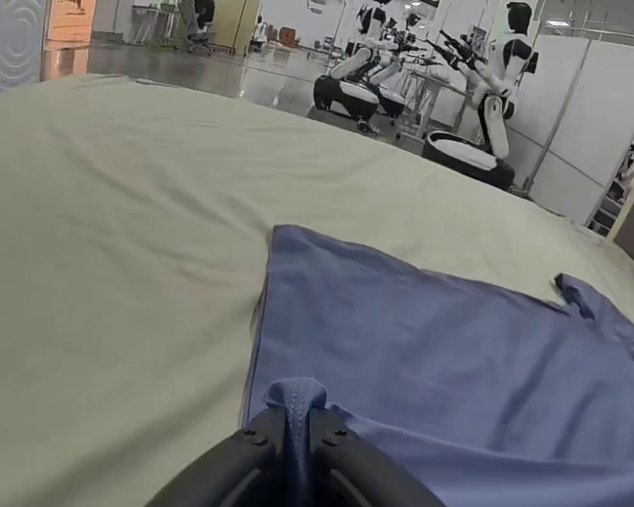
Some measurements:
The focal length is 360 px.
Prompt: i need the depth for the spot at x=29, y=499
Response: It's about 4.3 inches away.

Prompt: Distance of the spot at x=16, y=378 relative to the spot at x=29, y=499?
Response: ~3.1 inches

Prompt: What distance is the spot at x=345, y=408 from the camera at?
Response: 8.6 inches from the camera.

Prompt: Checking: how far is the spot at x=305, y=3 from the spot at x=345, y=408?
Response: 327.9 inches

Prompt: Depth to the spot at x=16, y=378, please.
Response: Roughly 6.3 inches.

